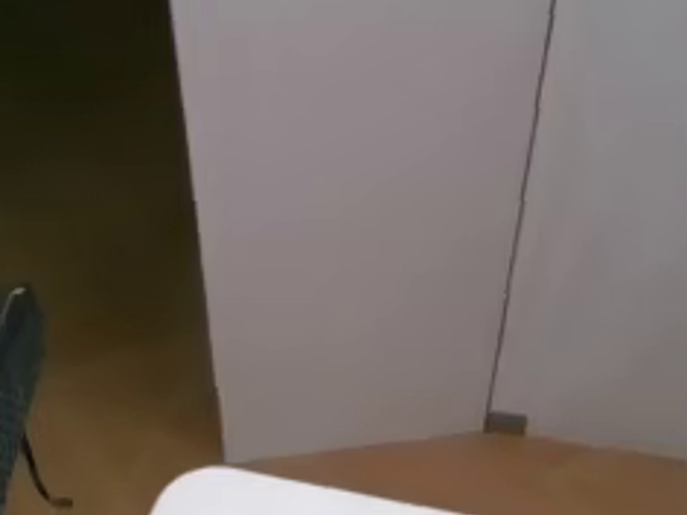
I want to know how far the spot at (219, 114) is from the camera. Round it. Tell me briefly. Relative to the camera, the spot at (219, 114) sits at a depth of 1.0 meters.
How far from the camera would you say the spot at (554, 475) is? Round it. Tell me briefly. Measured from the camera, the spot at (554, 475) is 1.3 meters away.
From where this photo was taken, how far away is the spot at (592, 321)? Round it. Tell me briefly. The camera sees the spot at (592, 321) at a depth of 1.3 meters.
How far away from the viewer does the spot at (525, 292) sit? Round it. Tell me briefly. The spot at (525, 292) sits 1.3 meters from the camera.
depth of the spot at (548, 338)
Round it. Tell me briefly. The range from the camera to the spot at (548, 338) is 1.3 meters.
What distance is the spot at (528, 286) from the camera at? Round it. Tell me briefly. The distance from the camera to the spot at (528, 286) is 1.2 meters.
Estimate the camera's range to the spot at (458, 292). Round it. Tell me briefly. From where the picture was taken, the spot at (458, 292) is about 1.2 meters away.
